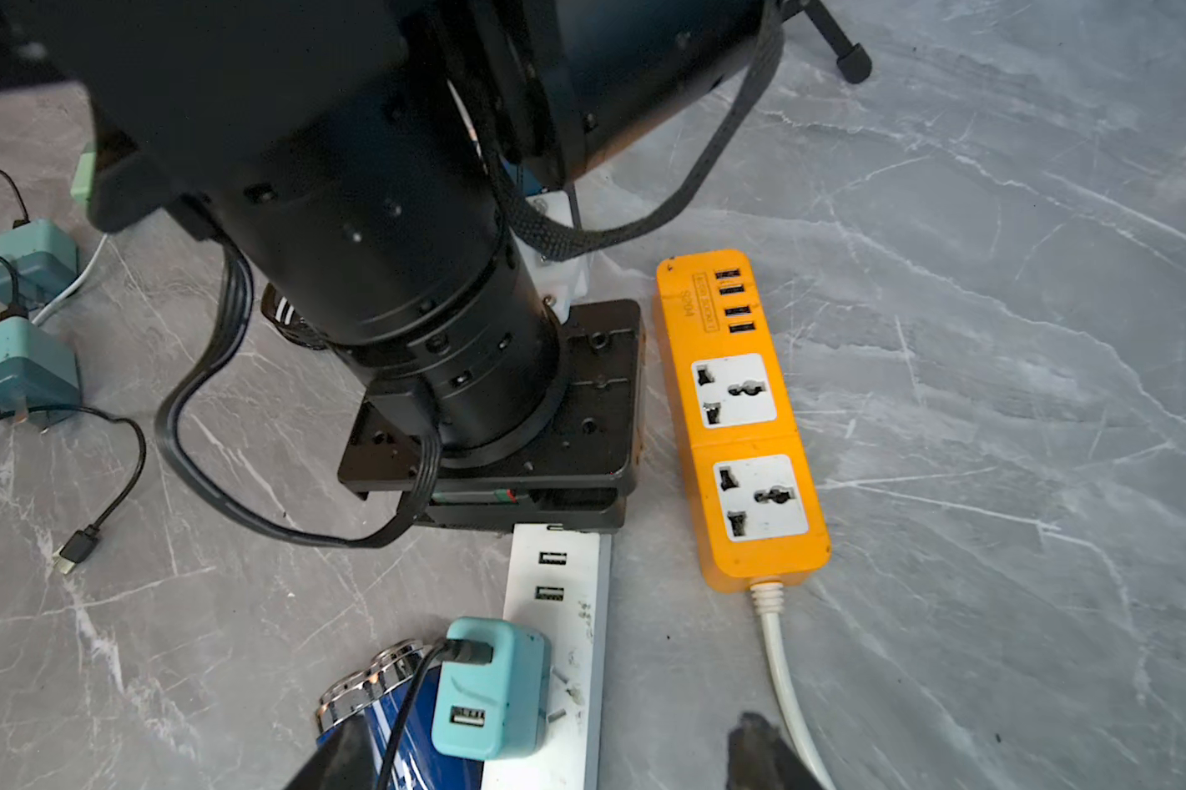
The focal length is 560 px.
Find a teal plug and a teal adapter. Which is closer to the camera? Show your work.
Teal plug: pixel (27, 371), depth ≈ 30.7 cm
Teal adapter: pixel (489, 719), depth ≈ 18.7 cm
Comparison: 18.7 < 30.7
Answer: teal adapter
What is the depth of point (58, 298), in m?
0.369
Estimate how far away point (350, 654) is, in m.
0.266
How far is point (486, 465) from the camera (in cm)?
17.2
